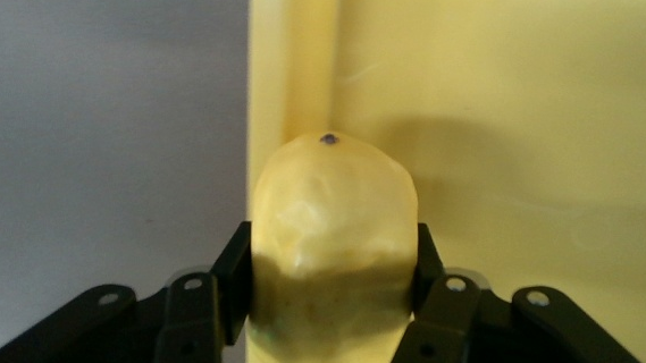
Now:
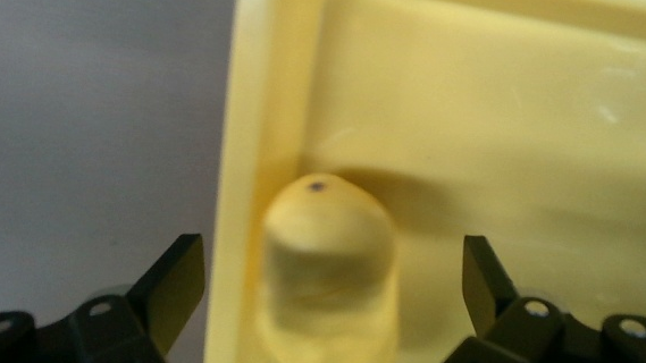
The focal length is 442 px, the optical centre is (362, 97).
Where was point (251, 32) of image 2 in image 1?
out of view
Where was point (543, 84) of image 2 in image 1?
[589, 14]
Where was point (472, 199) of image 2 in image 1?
[517, 148]
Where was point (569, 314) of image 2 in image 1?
on the gripper
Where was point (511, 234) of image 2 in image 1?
[561, 183]
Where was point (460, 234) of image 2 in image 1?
[505, 187]
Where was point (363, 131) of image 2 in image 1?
[394, 82]
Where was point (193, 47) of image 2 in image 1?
[210, 9]
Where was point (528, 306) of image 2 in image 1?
on the gripper
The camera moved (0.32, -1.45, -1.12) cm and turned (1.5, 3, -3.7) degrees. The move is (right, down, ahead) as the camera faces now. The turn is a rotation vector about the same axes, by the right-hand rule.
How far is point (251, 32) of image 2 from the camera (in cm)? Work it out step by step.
In image 1: out of view, so can't triangulate
Depth by eye ≈ 16.9 cm
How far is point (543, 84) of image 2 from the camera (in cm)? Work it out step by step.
In image 1: (589, 14)
Lens distortion: small
Corrected for the turn = (589, 14) rotated by (-1.5, -3, 3.7) degrees = (564, 41)
Shift in y = 41 - 84 = -43 px
Pixels from centre = 41 - 97 = -56 px
Depth = (focal length × move down - pixels from centre × move ahead) / shift = (442 × (-1.45) - (-56) × (-1.12)) / (-43) = (-640.9 - 62.72) / (-43) = -703.62 / (-43) = 16.4 cm
